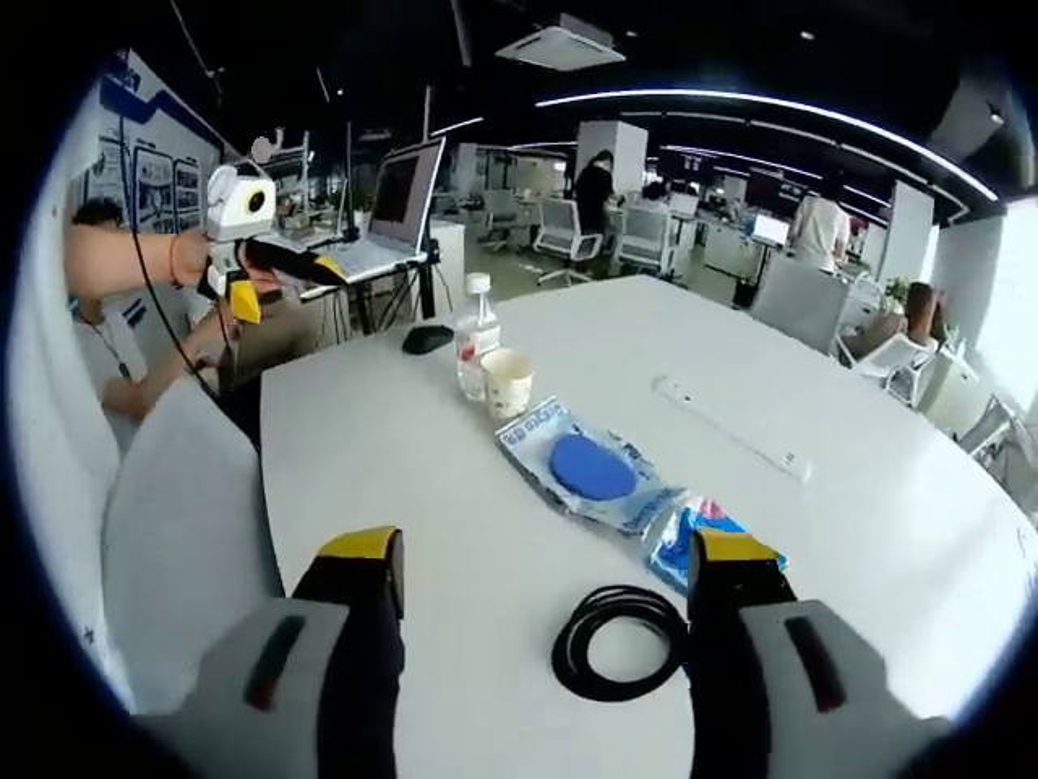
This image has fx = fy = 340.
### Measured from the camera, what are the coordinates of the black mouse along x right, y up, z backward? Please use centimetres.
(-20.7, 7.0, -58.8)

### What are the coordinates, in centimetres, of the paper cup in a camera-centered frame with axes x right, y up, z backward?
(-4.0, 1.6, -42.1)

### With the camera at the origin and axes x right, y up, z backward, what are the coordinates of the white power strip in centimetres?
(36.2, -12.1, -39.3)

